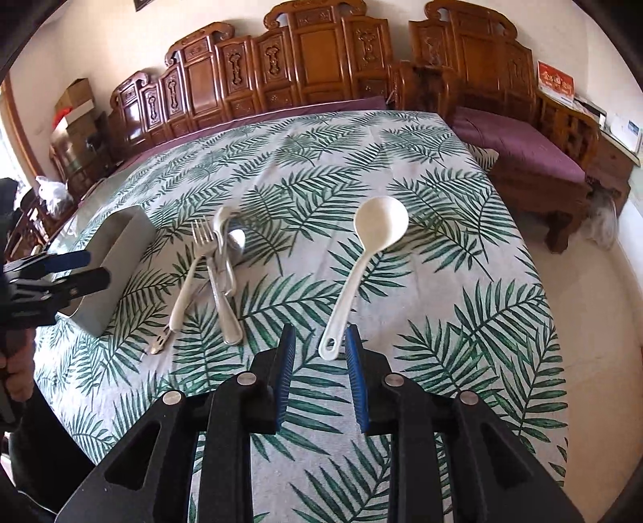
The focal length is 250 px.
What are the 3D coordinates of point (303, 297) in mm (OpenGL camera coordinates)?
(-15, -23, -221)

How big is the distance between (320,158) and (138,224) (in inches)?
12.22

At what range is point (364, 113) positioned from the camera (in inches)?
20.51

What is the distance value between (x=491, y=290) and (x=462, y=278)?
3.2 centimetres

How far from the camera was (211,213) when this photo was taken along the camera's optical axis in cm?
33.5

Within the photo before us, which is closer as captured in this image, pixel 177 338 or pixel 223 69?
pixel 177 338

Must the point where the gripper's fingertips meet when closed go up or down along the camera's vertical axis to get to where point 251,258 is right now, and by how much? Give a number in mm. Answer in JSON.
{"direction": "up", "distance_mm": 50}

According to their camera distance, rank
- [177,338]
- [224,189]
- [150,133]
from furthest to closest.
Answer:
[150,133]
[224,189]
[177,338]

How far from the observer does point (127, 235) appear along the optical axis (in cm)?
27.2

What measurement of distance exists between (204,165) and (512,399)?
2.063 ft

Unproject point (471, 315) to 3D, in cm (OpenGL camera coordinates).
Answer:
(12.9, -3.7, -18.1)

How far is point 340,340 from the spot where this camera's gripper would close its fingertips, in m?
0.051

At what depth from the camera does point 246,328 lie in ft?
0.687

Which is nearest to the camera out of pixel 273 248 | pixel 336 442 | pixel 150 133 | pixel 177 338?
pixel 336 442

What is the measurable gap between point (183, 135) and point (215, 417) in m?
1.741

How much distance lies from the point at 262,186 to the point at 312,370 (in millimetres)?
281

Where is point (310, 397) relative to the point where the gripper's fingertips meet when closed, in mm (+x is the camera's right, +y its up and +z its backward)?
(-8, -55, -35)

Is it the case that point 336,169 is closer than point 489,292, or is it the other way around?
point 489,292

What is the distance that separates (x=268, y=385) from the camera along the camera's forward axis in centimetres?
7.8

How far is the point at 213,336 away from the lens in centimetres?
20.8

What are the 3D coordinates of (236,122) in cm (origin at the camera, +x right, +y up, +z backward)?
(-42.6, 76.1, -105.4)

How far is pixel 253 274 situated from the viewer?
0.811ft

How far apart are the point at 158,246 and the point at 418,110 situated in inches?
29.01

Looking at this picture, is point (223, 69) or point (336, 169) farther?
point (223, 69)

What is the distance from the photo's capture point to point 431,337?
17.8cm

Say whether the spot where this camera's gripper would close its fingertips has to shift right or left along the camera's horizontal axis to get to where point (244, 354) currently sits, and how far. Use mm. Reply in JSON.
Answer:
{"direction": "left", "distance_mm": 65}

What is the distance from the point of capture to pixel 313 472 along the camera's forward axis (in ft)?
0.421
